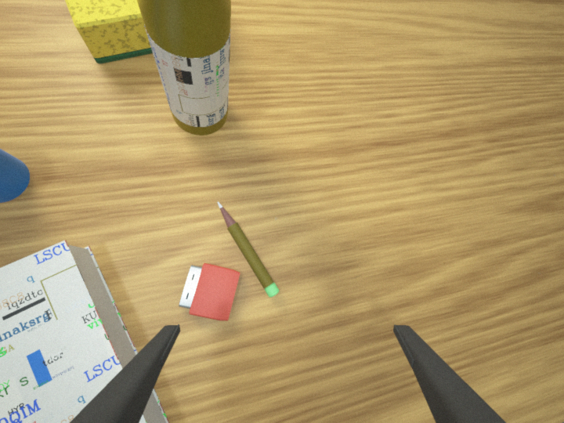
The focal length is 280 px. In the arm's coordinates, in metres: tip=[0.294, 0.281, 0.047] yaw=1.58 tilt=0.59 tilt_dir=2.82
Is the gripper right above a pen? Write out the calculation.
Pen: pixel (249, 254)
Where the gripper would land: (260, 307)
Error right in the picture ≈ -0.011 m
Error up in the picture ≈ 0.043 m
Picture right, in the arm's axes = (cos(yaw), sin(yaw)) = (cos(1.58), sin(1.58)) = (-0.009, 1.000)
Picture up, in the arm's axes = (-sin(yaw), cos(yaw)) = (-1.000, -0.009)
Move = error right × picture right + error up × picture up = -0.011 × (-0.009, 1.000) + 0.043 × (-1.000, -0.009) = (-0.043, -0.011) m
Target = tip + move = (0.294, 0.281) + (-0.043, -0.011) = (0.251, 0.270) m
Length of the move = √((-0.043)² + (-0.011)²) = 0.044 m
Lined up (within 0.02 m)? 0.044 ≥ 0.02, so no
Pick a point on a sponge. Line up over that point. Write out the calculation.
Sponge: pixel (110, 28)
Where the gripper would land: (260, 307)
Error right in the picture ≈ -0.127 m
Error up in the picture ≈ 0.217 m
Picture right, in the arm's axes = (cos(yaw), sin(yaw)) = (cos(1.58), sin(1.58)) = (-0.009, 1.000)
Picture up, in the arm's axes = (-sin(yaw), cos(yaw)) = (-1.000, -0.009)
Move = error right × picture right + error up × picture up = -0.127 × (-0.009, 1.000) + 0.217 × (-1.000, -0.009) = (-0.216, -0.129) m
Target = tip + move = (0.294, 0.281) + (-0.216, -0.129) = (0.078, 0.152) m
Length of the move = √((-0.216)² + (-0.129)²) = 0.252 m
Already lined up (within 0.02 m)? 0.252 ≥ 0.02, so no
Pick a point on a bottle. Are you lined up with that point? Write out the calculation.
Bottle: pixel (192, 59)
Where the gripper would land: (260, 307)
Error right in the picture ≈ -0.055 m
Error up in the picture ≈ 0.150 m
Picture right, in the arm's axes = (cos(yaw), sin(yaw)) = (cos(1.58), sin(1.58)) = (-0.009, 1.000)
Picture up, in the arm's axes = (-sin(yaw), cos(yaw)) = (-1.000, -0.009)
Move = error right × picture right + error up × picture up = -0.055 × (-0.009, 1.000) + 0.150 × (-1.000, -0.009) = (-0.150, -0.056) m
Target = tip + move = (0.294, 0.281) + (-0.150, -0.056) = (0.144, 0.225) m
Length of the move = √((-0.150)² + (-0.056)²) = 0.160 m
Lined up (within 0.02 m)? 0.160 ≥ 0.02, so no
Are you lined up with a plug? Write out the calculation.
Plug: pixel (210, 291)
Where the gripper would land: (260, 307)
Error right in the picture ≈ -0.040 m
Error up in the picture ≈ 0.014 m
Picture right, in the arm's axes = (cos(yaw), sin(yaw)) = (cos(1.58), sin(1.58)) = (-0.009, 1.000)
Picture up, in the arm's axes = (-sin(yaw), cos(yaw)) = (-1.000, -0.009)
Move = error right × picture right + error up × picture up = -0.040 × (-0.009, 1.000) + 0.014 × (-1.000, -0.009) = (-0.014, -0.040) m
Target = tip + move = (0.294, 0.281) + (-0.014, -0.040) = (0.280, 0.241) m
Length of the move = √((-0.014)² + (-0.040)²) = 0.042 m
Lined up (within 0.02 m)? 0.042 ≥ 0.02, so no
